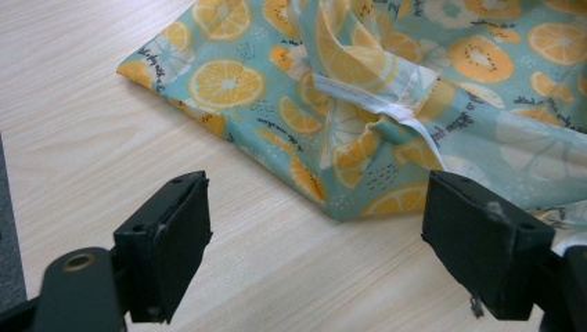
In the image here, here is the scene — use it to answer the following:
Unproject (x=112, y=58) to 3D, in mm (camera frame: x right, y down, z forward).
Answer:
(-145, -86, 239)

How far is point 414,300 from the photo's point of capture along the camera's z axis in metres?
0.155

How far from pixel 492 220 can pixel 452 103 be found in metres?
0.070

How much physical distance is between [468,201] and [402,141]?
0.065 meters

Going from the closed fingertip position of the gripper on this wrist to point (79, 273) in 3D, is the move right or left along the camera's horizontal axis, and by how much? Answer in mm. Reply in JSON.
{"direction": "left", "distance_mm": 52}

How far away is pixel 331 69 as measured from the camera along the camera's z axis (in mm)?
152

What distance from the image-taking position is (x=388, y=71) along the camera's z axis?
13.4cm

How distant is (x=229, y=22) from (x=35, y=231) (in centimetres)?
19.2

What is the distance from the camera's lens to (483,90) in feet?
0.694

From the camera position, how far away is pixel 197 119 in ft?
0.682

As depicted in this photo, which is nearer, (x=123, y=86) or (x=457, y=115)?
(x=457, y=115)

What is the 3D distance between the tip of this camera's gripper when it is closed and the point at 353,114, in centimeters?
5.6

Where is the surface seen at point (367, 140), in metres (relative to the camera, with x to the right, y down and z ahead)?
(0.035, -0.012, 0.144)

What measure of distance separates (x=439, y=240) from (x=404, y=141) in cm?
5.8

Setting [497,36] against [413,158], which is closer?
[413,158]

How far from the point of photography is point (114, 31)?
9.98 inches

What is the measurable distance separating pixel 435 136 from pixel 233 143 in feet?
0.409

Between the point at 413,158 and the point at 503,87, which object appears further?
the point at 503,87

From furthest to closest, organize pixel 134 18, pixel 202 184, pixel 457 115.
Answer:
pixel 134 18
pixel 457 115
pixel 202 184

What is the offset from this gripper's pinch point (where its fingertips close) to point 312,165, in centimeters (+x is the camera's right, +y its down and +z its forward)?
(0.2, -0.8, 7.6)

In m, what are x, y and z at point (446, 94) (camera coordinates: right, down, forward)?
(0.064, -0.030, 0.125)

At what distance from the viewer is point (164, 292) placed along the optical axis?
0.224ft

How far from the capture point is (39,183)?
19.1 cm

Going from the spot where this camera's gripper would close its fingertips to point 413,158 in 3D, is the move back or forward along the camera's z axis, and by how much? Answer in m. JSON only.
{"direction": "forward", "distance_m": 0.028}

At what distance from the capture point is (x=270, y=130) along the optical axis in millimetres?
201

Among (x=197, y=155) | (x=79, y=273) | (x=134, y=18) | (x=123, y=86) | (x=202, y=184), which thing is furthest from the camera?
(x=134, y=18)

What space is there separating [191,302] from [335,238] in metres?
0.085
